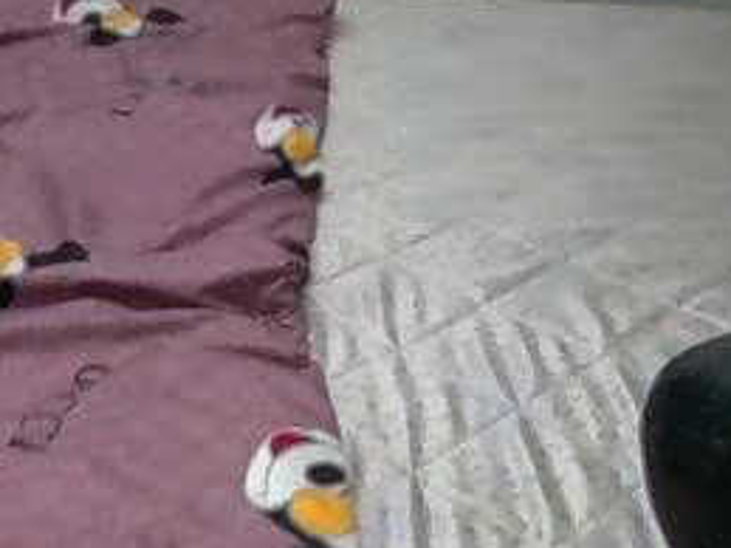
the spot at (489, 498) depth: 65.2 centimetres.
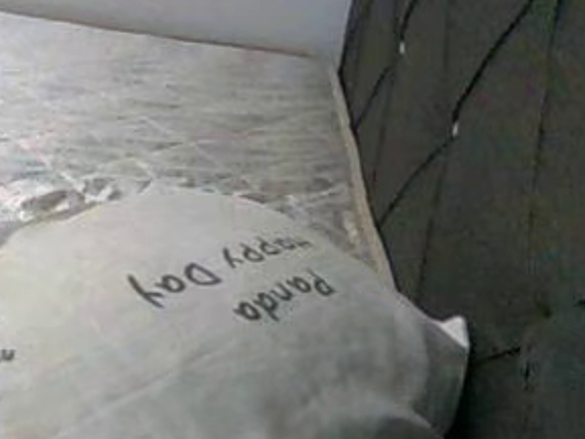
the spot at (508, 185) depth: 58.4 centimetres.
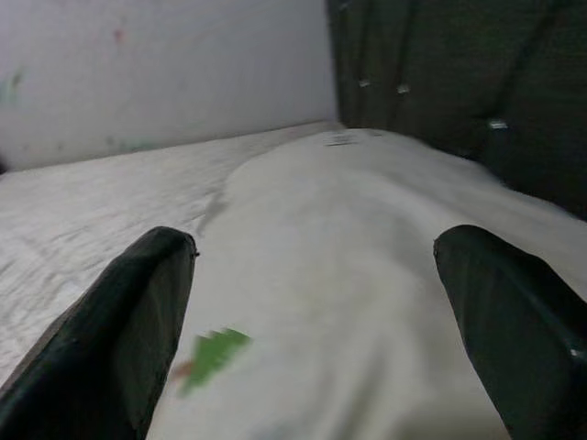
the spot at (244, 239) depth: 26.2 centimetres.
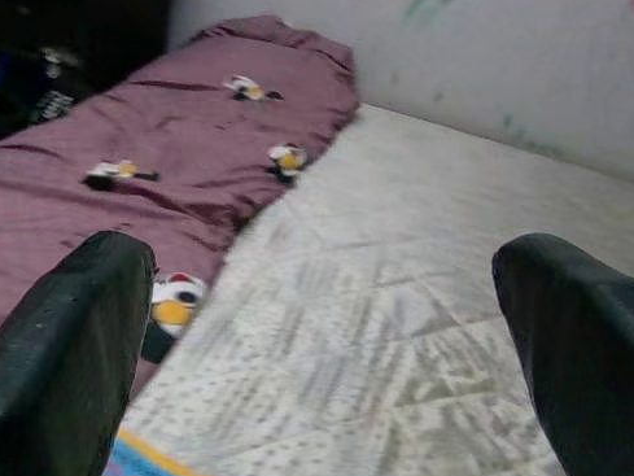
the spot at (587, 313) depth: 7.7 centimetres.
